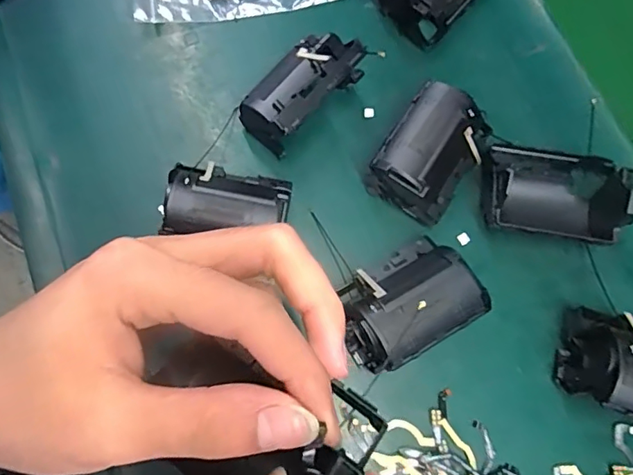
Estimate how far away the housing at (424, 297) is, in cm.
27.2
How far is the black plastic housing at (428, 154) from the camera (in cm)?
29.4
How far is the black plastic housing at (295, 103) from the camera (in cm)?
30.3
